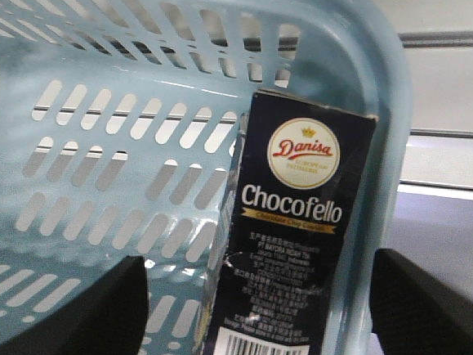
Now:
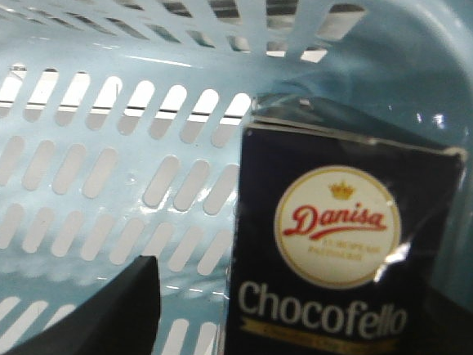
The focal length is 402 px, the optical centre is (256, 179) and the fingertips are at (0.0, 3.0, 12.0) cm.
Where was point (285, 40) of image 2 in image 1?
[258, 61]
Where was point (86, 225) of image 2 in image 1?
[95, 213]
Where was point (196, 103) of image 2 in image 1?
[194, 117]
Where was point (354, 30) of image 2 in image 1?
[298, 51]
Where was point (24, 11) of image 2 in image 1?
[72, 34]
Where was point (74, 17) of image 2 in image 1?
[109, 41]
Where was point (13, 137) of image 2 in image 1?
[44, 137]
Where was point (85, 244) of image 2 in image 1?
[92, 231]
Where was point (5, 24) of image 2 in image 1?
[49, 48]
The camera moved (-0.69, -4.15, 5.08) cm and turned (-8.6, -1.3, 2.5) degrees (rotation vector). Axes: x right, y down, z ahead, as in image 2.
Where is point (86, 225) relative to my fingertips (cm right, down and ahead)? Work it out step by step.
Same point in image 1: (95, 213)
Lens distortion: small
Corrected for the turn = (95, 213) rotated by (8.6, 1.3, -2.5) degrees = (106, 159)
Shift in y = 159 - 225 = -66 px
Pixels from centre = 159 - 179 = -20 px
Depth = (focal length * move down - pixels from centre * move ahead) / shift = (402 * (-4.15) - (-20) * 5.08) / (-66) = (-1668.3 - (-101.6)) / (-66) = -1566.7 / (-66) = 23.7 cm
Right of the camera = (x - centre x) * depth / focal length = (86 - 256) * 23.7 / 402 = -10.0 cm
Down from the camera = (y - centre y) * depth / focal length = (225 - 179) * 23.7 / 402 = 2.7 cm
From the fingertips = (right, down, depth) - fingertips = (-10.0, 2.7, 23.7) - (0.0, 3.0, 12.0) = (-10.0, -0.3, 11.7) cm
If I closed now, would that point be between the fingertips? no
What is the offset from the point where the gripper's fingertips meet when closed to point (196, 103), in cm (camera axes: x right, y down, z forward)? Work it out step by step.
Same point in image 1: (194, 117)
Lens distortion: small
Corrected for the turn = (194, 117) rotated by (8.6, 1.3, -2.5) degrees = (197, 56)
Shift in y = 56 - 103 = -47 px
Pixels from centre = 56 - 179 = -123 px
Depth = (focal length * move down - pixels from centre * move ahead) / shift = (402 * (-4.15) - (-123) * 5.08) / (-47) = (-1668.3 - (-624.84)) / (-47) = -1043.46 / (-47) = 22.2 cm
Right of the camera = (x - centre x) * depth / focal length = (196 - 256) * 22.2 / 402 = -3.3 cm
Down from the camera = (y - centre y) * depth / focal length = (103 - 179) * 22.2 / 402 = -4.2 cm
From the fingertips = (right, down, depth) - fingertips = (-3.3, -4.2, 22.2) - (0.0, 3.0, 12.0) = (-3.3, -7.2, 10.2) cm
If I closed now, would that point be between the fingertips? no
